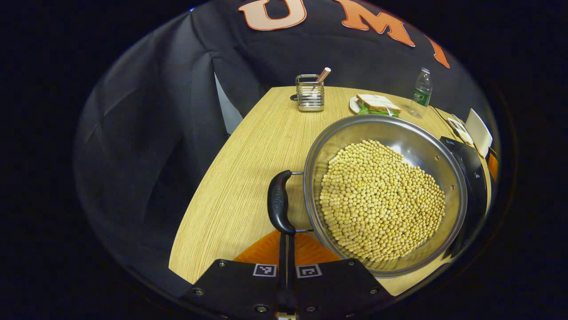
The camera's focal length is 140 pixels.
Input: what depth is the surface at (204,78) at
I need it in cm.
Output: 43.5 cm
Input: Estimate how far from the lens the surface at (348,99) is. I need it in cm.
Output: 36.3 cm
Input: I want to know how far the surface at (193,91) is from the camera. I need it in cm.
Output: 41.9 cm
